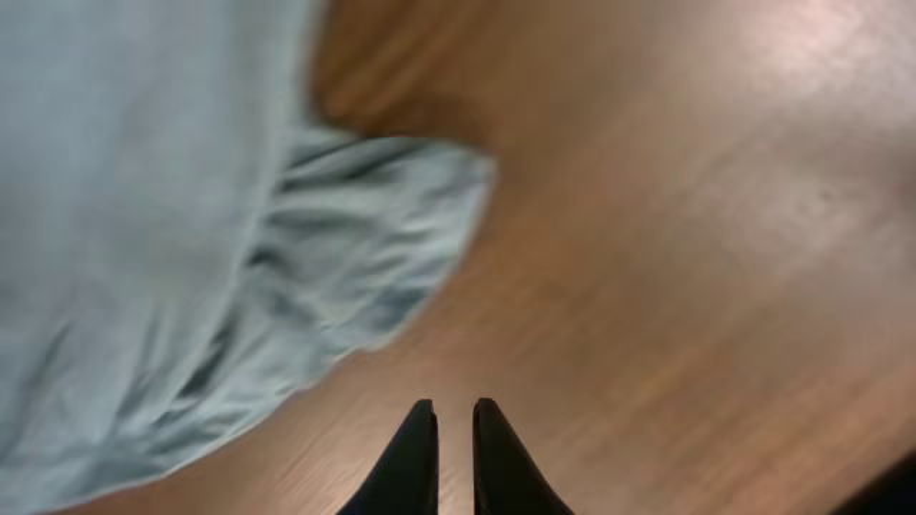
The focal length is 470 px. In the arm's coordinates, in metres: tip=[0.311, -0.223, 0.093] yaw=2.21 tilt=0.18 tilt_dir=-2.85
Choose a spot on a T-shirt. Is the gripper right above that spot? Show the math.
T-shirt: pixel (234, 238)
Where the gripper would land: (441, 270)
Offset right in the image ≈ -0.081 m
Offset up in the image ≈ 0.015 m
Image right, in the arm's axes = (cos(yaw), sin(yaw)) = (cos(2.21), sin(2.21)) = (-0.597, 0.803)
Image up, in the arm's axes = (-sin(yaw), cos(yaw)) = (-0.803, -0.597)
Move = offset right * image right + offset up * image up = -0.081 * (-0.597, 0.803) + 0.015 * (-0.803, -0.597) = (0.036, -0.074) m
New position = tip + move = (0.311, -0.223) + (0.036, -0.074) = (0.347, -0.297) m
Distance to move = sqrt(0.036^2 + (-0.074)^2) = 0.082 m
Lined up (within 0.02 m)? 0.082 >= 0.02, so no
